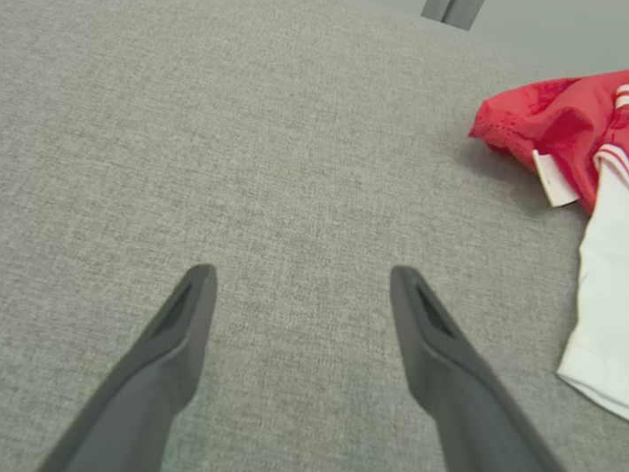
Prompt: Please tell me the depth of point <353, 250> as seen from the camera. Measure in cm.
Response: 16.4

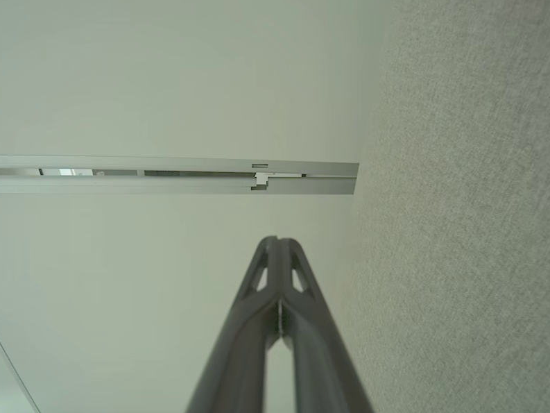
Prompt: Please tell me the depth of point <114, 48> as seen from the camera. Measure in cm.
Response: 37.7

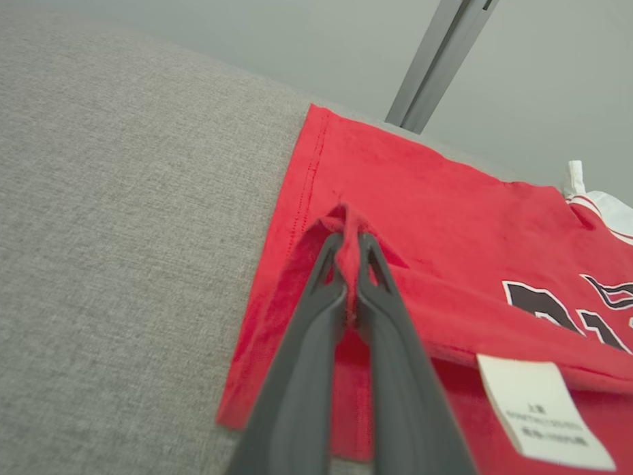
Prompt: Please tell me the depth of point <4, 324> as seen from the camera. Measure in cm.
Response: 11.6

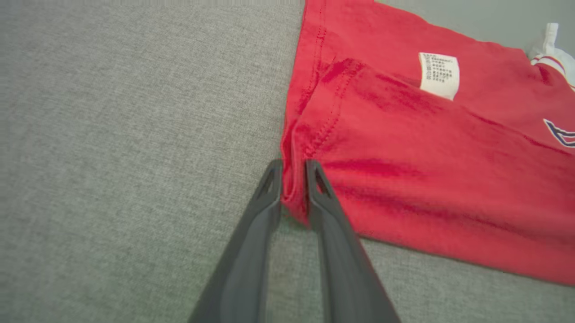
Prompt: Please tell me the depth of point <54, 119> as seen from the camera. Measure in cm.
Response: 10.3

